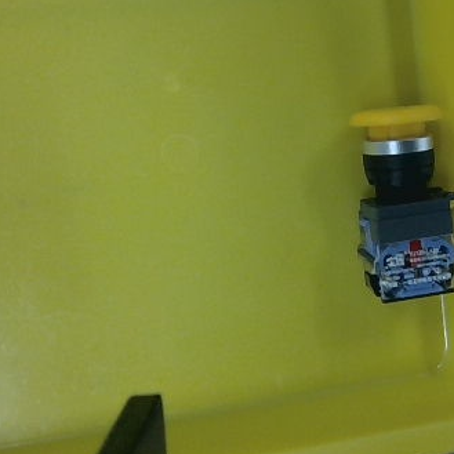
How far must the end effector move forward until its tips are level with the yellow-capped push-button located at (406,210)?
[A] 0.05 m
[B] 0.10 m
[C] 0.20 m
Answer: B
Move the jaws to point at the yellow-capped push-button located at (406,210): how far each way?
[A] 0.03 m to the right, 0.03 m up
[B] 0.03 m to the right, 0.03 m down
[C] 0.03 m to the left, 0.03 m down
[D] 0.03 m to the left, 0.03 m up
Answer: A
